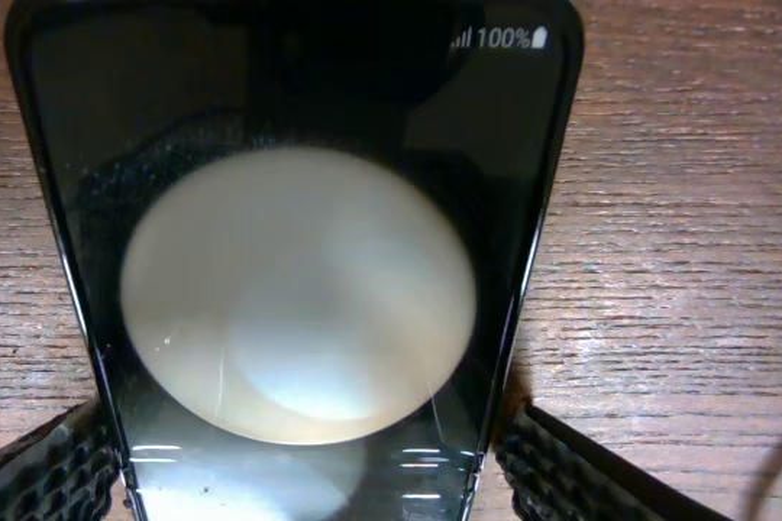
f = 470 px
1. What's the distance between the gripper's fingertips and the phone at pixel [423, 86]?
~67 mm
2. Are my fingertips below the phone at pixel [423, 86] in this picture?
yes
